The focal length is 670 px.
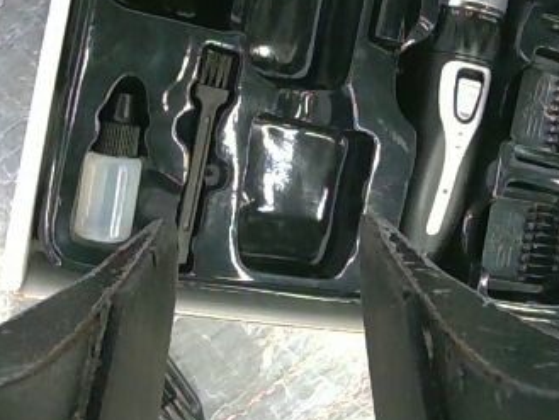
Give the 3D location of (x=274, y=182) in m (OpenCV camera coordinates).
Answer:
(-0.002, -0.011, 0.275)

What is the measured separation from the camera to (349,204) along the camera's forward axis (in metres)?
0.28

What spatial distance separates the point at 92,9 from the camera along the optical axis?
0.733 ft

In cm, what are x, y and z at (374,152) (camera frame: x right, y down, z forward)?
(3.9, -2.4, 27.1)

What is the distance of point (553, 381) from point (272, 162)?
0.21 m

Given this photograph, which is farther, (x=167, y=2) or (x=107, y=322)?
(x=167, y=2)

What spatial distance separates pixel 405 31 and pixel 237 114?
8.0cm

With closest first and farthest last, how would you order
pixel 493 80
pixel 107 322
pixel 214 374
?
1. pixel 107 322
2. pixel 493 80
3. pixel 214 374

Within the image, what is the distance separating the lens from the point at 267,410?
1.093ft

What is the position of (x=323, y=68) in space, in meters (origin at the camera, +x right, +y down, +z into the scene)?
(0.018, -0.059, 0.275)

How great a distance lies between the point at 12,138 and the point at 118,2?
8.1 cm

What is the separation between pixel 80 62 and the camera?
0.23 metres

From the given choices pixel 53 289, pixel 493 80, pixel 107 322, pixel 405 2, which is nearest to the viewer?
pixel 107 322

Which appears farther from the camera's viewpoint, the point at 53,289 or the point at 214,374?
the point at 214,374

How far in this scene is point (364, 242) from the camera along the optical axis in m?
0.14

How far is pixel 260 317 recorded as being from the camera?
0.26 m

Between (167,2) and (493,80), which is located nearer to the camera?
(167,2)

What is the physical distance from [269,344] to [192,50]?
0.15 m

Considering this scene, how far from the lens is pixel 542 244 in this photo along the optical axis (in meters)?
0.31

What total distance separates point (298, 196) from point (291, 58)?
0.06 meters

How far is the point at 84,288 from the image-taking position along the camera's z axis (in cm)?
10.2

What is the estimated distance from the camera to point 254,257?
0.27m

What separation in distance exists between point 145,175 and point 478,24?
15.1 centimetres
